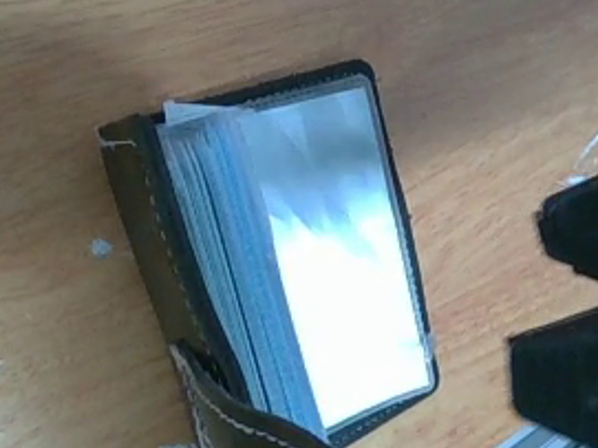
I'm trying to figure out if the point at (385, 14) or the point at (148, 422) is closer to the camera. Which? Answer in a sentence. -> Between the point at (385, 14) and the point at (148, 422), the one closer to the camera is the point at (148, 422).
Given the point at (429, 199) and the point at (122, 151), return the one closer to the camera. Answer in a sentence. -> The point at (429, 199) and the point at (122, 151) differ in depth, and the closer of them is the point at (122, 151).
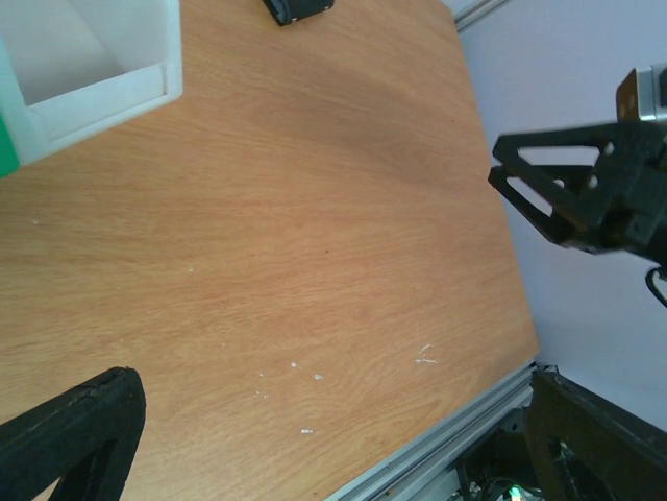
I'm trying to figure out if the point at (557, 469) or the point at (439, 189) is closer to the camera. Which? Answer in a sentence. -> Between the point at (557, 469) and the point at (439, 189), the one closer to the camera is the point at (557, 469).
Given the point at (592, 244) and the point at (273, 392), return the one closer to the camera. Answer in a sentence. -> The point at (592, 244) and the point at (273, 392) differ in depth, and the closer of them is the point at (592, 244).
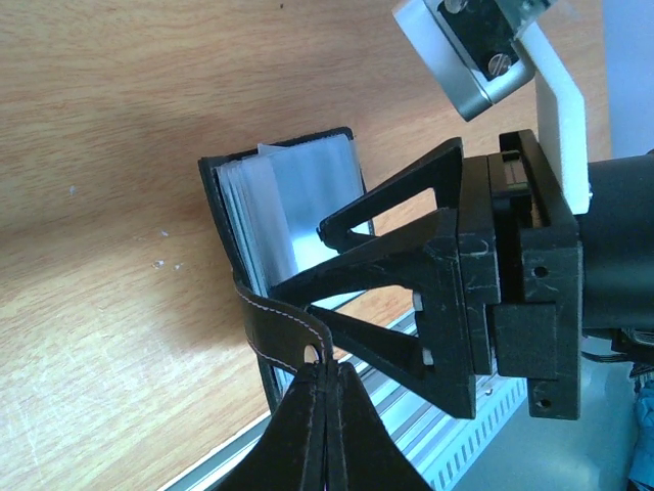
I'm trying to figure out if the point at (365, 439) or the point at (447, 42) is closer to the camera. Which? Answer in a sentence. -> Between the point at (365, 439) and the point at (447, 42), the one closer to the camera is the point at (365, 439).
Given the point at (618, 206) and the point at (24, 162), return the one closer to the camera. Answer in a sentence. -> The point at (618, 206) and the point at (24, 162) differ in depth, and the closer of them is the point at (618, 206).
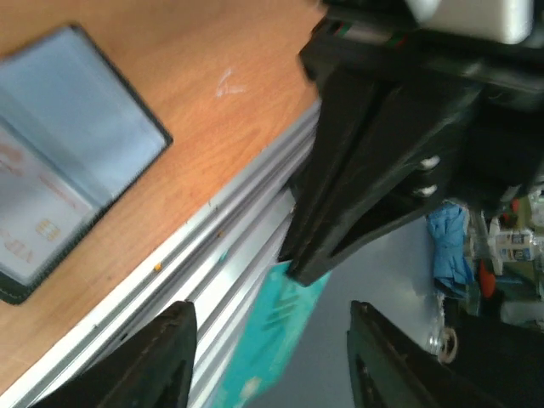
I'm trying to figure out if the point at (252, 223) or the point at (115, 252) is closer to the camera. Which? Answer in a sentence. -> Between the point at (252, 223) and the point at (115, 252), the one closer to the camera is the point at (115, 252).
Given the point at (143, 70) and the point at (524, 40), return the one closer to the camera. Answer in a sentence. -> The point at (143, 70) and the point at (524, 40) differ in depth, and the closer of them is the point at (524, 40).
